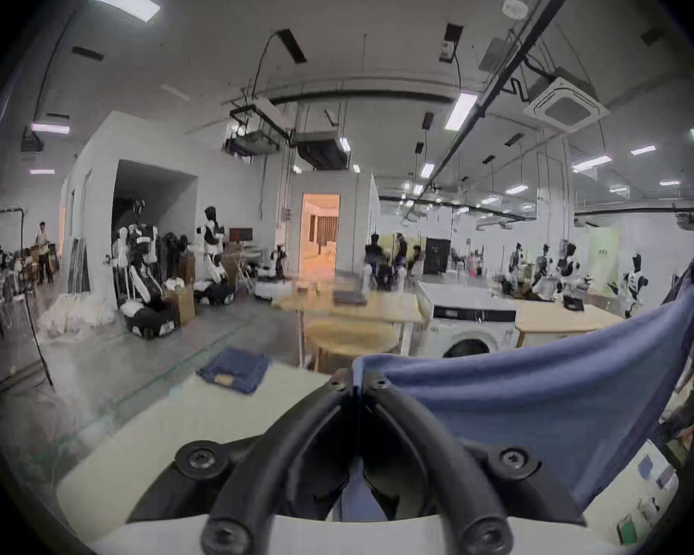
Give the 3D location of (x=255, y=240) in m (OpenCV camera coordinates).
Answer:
(-2.534, -1.024, 5.645)

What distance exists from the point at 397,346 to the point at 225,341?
72.33 inches

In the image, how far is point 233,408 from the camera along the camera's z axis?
612 mm

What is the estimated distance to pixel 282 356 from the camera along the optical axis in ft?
6.67

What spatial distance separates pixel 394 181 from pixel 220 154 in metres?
5.80

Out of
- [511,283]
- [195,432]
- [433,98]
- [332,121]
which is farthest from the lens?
[332,121]

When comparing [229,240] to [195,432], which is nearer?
[195,432]

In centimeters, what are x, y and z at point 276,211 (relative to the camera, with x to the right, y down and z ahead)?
(-192.0, -178.7, 552.3)

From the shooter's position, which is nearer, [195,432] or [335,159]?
[195,432]

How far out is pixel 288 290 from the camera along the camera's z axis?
12.270ft

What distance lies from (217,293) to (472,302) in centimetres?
328.5

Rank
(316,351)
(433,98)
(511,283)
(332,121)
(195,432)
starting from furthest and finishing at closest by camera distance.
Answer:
(332,121)
(511,283)
(433,98)
(316,351)
(195,432)

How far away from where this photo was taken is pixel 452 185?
698.9 centimetres

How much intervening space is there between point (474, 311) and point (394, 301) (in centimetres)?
59.8

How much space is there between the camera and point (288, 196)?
5879 mm

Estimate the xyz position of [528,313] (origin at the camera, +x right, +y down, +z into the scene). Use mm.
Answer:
(1424, 291, 1315)

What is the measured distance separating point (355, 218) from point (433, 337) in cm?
520.7

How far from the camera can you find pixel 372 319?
50.87 inches

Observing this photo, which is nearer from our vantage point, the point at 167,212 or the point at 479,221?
the point at 167,212

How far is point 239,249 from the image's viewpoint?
173.64 inches

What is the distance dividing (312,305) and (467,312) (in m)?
0.96

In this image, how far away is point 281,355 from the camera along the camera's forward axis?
204.6 cm

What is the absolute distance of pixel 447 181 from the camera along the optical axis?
7053 millimetres
